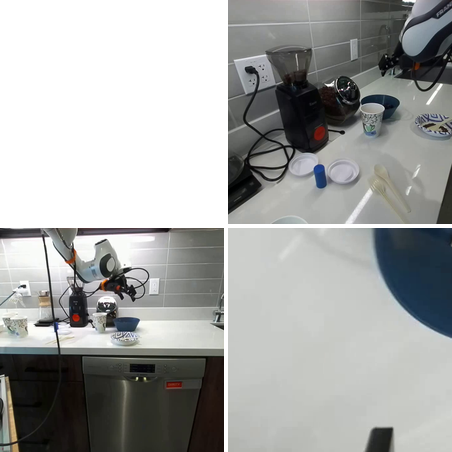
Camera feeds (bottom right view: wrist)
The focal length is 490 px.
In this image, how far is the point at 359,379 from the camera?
46.9 centimetres

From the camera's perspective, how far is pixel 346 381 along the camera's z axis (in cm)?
47.2

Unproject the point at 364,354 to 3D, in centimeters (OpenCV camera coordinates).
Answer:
(2.3, 1.3, 43.8)

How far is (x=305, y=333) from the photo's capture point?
41.6cm

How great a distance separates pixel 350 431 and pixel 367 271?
254mm

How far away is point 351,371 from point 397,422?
0.114 metres

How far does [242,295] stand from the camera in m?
0.387

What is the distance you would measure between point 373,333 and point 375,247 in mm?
175

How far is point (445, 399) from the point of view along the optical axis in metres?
0.496

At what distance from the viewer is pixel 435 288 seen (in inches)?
11.61

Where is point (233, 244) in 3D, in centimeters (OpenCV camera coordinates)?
(-6.8, -6.2, 34.8)

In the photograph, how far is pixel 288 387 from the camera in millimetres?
484

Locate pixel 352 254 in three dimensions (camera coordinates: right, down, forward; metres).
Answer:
(0.010, -0.058, 0.345)

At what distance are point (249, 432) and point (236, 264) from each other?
0.830ft

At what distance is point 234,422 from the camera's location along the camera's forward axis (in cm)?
54.1

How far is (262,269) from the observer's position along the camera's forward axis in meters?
0.364
